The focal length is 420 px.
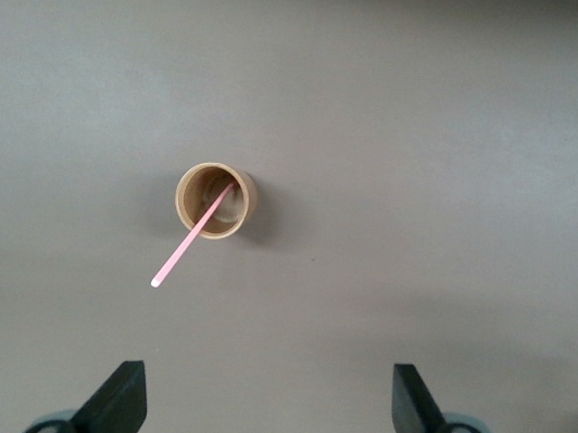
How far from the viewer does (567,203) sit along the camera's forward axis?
1.919ft

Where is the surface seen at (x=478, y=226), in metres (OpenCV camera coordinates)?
(0.269, 0.014, 0.588)

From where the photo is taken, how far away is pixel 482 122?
576mm

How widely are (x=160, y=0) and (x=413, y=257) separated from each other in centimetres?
49.2

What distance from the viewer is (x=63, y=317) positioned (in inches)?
23.57

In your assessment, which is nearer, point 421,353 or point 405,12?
point 405,12

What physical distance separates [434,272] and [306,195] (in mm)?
213

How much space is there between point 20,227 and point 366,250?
483 millimetres

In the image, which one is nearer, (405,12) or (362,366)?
(405,12)

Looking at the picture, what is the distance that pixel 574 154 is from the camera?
1.900ft

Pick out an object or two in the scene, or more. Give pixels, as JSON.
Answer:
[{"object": "tan-brown cup", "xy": [215, 200]}, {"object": "pink chopstick", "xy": [175, 257]}]

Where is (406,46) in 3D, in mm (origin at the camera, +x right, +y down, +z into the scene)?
(161, -232, 567)

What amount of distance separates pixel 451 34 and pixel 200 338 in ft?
1.800

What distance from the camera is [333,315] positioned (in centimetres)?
59.9

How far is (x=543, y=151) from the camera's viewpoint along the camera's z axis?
57.9cm

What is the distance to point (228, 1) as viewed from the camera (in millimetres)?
563

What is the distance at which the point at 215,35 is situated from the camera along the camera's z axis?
1.860ft
